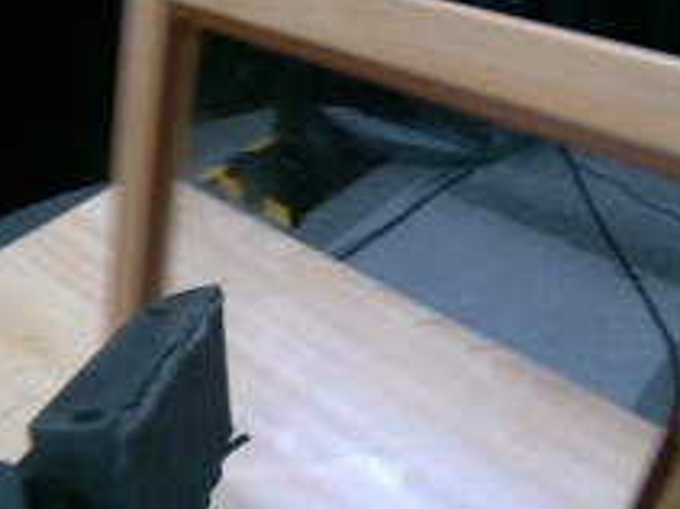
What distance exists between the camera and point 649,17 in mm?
1893

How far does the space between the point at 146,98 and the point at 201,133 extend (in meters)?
0.022

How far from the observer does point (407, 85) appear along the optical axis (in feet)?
0.559

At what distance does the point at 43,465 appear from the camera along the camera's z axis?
7.0 cm

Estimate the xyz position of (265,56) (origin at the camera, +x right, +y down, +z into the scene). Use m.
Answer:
(-0.021, -0.057, 0.205)

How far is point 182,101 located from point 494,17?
0.366ft

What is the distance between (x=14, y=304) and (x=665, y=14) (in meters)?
1.889

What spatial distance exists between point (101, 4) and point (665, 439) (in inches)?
51.25

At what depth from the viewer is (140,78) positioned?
0.232 metres

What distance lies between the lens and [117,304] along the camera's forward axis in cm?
27.2

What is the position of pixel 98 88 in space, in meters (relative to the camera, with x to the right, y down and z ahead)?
(-0.437, -0.302, 1.324)

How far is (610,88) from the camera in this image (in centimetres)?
14.2

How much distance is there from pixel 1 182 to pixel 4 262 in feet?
2.520

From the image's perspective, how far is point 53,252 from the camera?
56.7 centimetres

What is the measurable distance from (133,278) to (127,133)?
2.09 inches

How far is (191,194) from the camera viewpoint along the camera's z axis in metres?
0.240

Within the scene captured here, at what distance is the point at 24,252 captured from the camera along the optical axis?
57.1cm

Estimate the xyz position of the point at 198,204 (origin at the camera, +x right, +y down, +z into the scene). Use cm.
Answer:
(-4.7, -1.7, 24.1)
